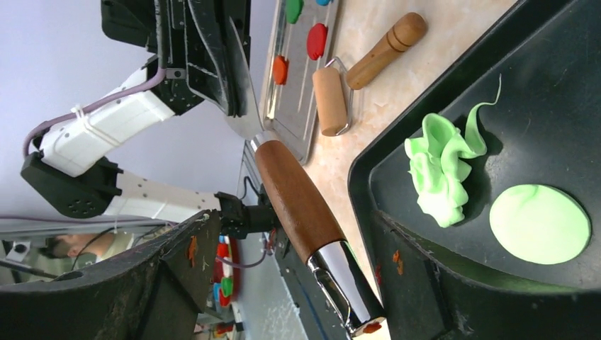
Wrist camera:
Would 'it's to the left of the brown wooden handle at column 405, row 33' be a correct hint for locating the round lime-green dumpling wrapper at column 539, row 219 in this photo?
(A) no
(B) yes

A

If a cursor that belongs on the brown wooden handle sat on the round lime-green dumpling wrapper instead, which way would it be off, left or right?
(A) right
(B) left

A

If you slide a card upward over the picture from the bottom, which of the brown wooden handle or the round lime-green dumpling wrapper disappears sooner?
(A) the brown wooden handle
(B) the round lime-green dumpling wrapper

B

